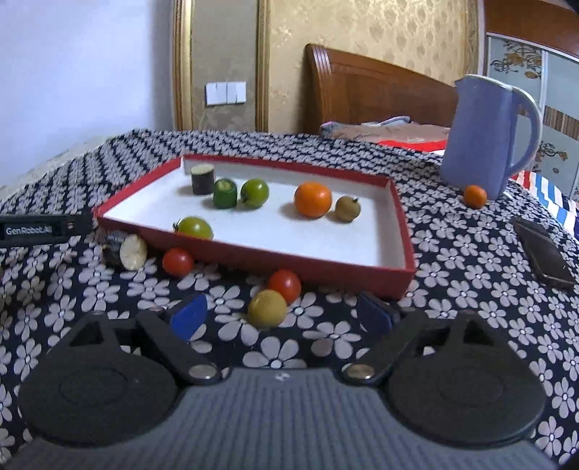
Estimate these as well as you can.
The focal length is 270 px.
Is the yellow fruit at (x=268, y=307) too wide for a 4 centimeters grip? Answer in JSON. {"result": false}
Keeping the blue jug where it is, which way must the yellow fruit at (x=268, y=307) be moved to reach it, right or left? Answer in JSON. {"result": "right"}
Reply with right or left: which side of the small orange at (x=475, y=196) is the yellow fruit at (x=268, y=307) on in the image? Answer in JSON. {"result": "left"}
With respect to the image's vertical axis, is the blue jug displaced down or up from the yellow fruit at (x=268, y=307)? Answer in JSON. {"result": "up"}
